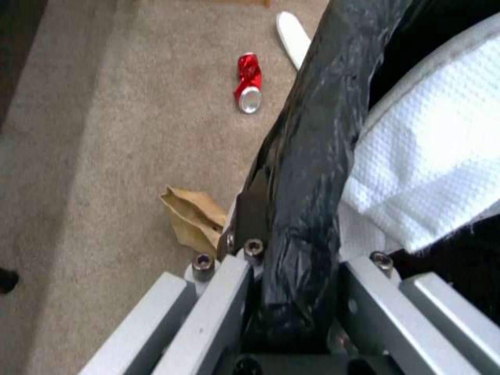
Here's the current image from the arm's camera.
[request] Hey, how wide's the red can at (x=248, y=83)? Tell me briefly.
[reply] Maybe 6.0 centimetres.
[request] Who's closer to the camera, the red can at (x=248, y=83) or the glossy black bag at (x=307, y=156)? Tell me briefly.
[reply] the glossy black bag
